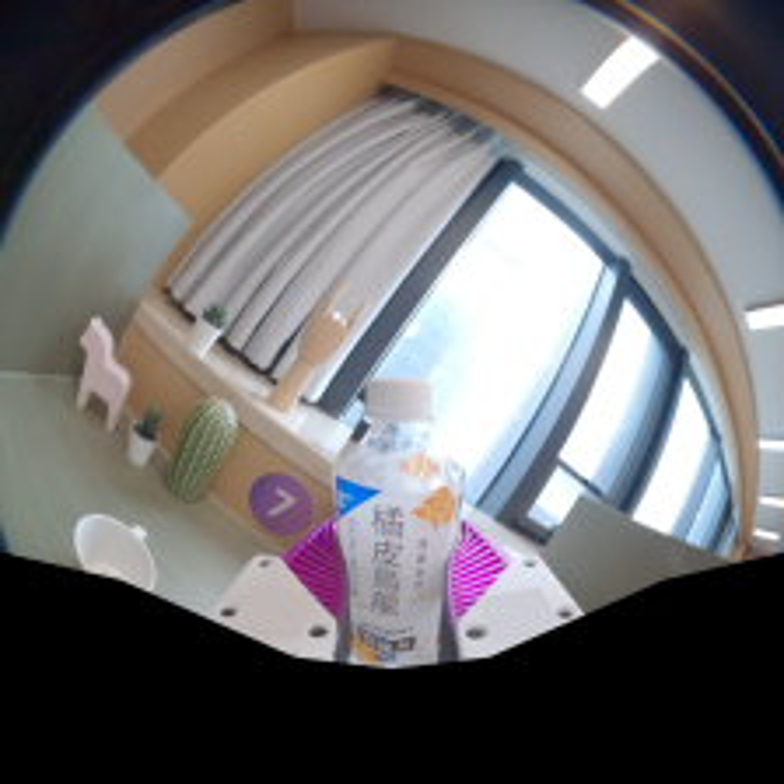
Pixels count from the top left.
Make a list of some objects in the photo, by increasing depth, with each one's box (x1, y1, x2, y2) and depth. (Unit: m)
- small potted plant: [126, 406, 161, 466], 0.359 m
- green cactus ornament: [168, 396, 238, 504], 0.388 m
- small potted plant: [189, 304, 228, 357], 0.476 m
- wooden hand model: [266, 284, 368, 413], 0.582 m
- gray curtain: [168, 88, 500, 402], 0.788 m

